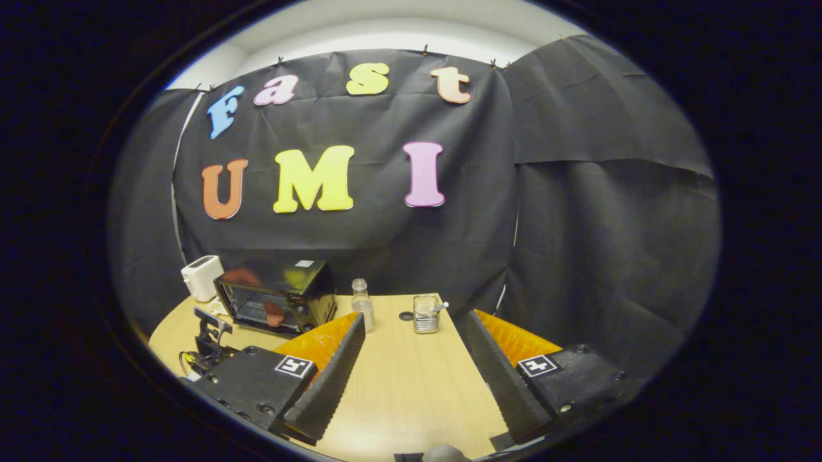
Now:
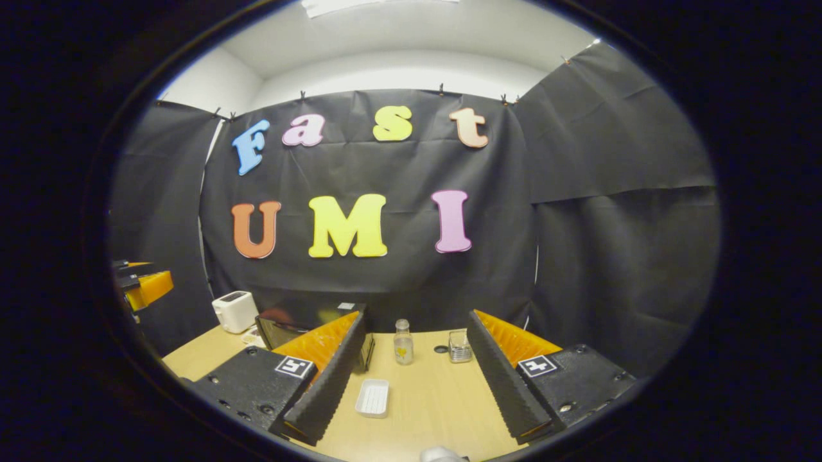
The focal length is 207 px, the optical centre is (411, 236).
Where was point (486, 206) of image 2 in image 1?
[463, 162]
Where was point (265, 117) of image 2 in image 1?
[241, 84]
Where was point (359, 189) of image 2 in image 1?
[327, 141]
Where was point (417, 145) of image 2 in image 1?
[392, 98]
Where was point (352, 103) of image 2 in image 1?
[329, 62]
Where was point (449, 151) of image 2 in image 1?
[427, 105]
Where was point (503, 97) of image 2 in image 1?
[493, 62]
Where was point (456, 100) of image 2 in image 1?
[440, 60]
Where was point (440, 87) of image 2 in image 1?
[424, 48]
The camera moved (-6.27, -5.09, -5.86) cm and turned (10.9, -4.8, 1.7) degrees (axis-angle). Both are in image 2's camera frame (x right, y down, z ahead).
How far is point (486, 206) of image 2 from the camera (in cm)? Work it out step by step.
Same point in image 1: (463, 162)
Lens distortion: too large to triangulate
Estimated depth ~ 90.6 cm
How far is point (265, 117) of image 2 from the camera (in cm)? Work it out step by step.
Same point in image 1: (241, 84)
Lens distortion: too large to triangulate
Estimated depth ~ 77.7 cm
